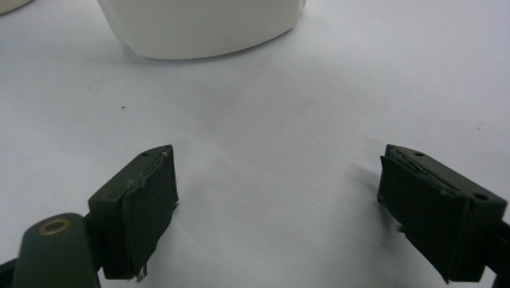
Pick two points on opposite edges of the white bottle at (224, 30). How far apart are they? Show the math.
Actual span ≈ 9.0 cm
Opposite edges: (112, 30), (289, 30)
Span in the image = 289 - 112 = 177 px
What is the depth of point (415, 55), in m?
0.135
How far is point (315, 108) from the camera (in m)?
0.122
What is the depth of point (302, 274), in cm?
9.3
